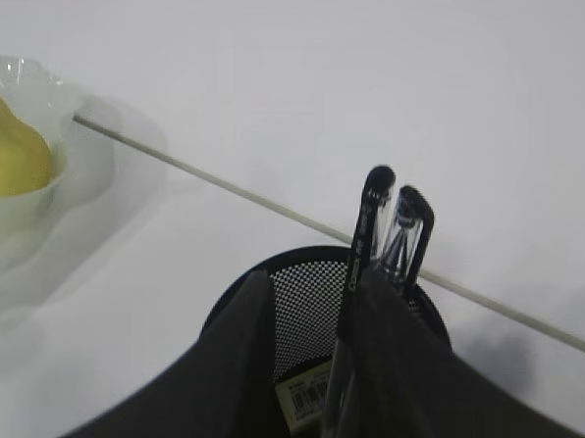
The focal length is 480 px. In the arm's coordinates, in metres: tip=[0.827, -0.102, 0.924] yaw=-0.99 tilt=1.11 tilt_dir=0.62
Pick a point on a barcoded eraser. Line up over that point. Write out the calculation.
Barcoded eraser: at (308, 395)
Going straight down, the gripper lands at: (328, 400)
Gap right in the image ≈ -0.008 m
Gap up in the image ≈ 0.002 m
Image right, in the arm's axes = (cos(yaw), sin(yaw)) = (cos(-0.99), sin(-0.99)) = (0.549, -0.836)
Image up, in the arm's axes = (-sin(yaw), cos(yaw)) = (0.836, 0.549)
Move = gap right * image right + gap up * image up = -0.008 * (0.549, -0.836) + 0.002 * (0.836, 0.549) = (-0.003, 0.008) m
Goal = tip + move = (0.827, -0.102) + (-0.003, 0.008) = (0.824, -0.094) m
Distance to move = sqrt((-0.003)^2 + 0.008^2) = 0.009 m
Lined up before the move (within 0.02 m)? 0.009 < 0.02, so yes
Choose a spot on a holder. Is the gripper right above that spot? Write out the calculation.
Holder: at (294, 254)
Going straight down, the gripper lands at: (328, 400)
Gap right in the image ≈ -0.009 m
Gap up in the image ≈ 0.036 m
Image right, in the arm's axes = (cos(yaw), sin(yaw)) = (cos(-0.99), sin(-0.99)) = (0.549, -0.836)
Image up, in the arm's axes = (-sin(yaw), cos(yaw)) = (0.836, 0.549)
Move = gap right * image right + gap up * image up = -0.009 * (0.549, -0.836) + 0.036 * (0.836, 0.549) = (0.025, 0.027) m
Goal = tip + move = (0.827, -0.102) + (0.025, 0.027) = (0.852, -0.075) m
Distance to move = sqrt(0.025^2 + 0.027^2) = 0.037 m
Lined up (within 0.02 m)? 0.037 >= 0.02, so no
